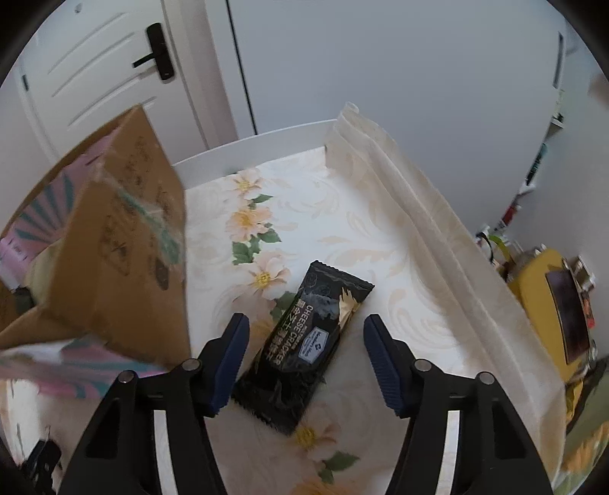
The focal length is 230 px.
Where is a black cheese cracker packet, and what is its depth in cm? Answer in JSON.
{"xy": [305, 343], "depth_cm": 11.6}
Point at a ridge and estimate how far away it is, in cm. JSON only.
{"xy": [400, 198], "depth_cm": 13.3}
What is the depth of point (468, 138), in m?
0.286
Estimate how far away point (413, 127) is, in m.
0.252
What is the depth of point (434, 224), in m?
0.109
